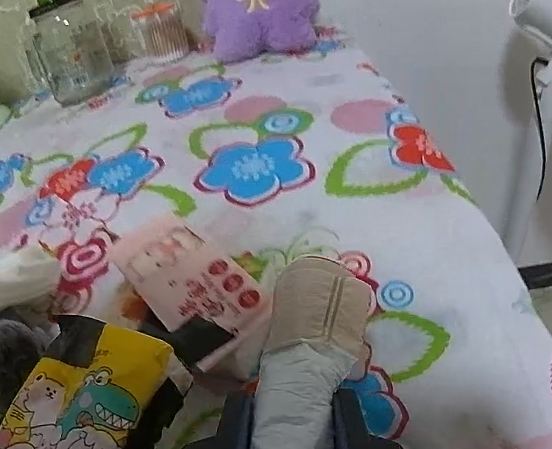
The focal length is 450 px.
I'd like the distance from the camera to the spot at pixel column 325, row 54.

0.477 metres

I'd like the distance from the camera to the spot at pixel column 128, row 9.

0.588 metres

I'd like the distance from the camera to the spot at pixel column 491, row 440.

0.137 metres

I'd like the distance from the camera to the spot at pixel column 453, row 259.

0.210 metres

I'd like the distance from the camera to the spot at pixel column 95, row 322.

0.135 metres

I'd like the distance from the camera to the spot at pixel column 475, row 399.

0.151 metres

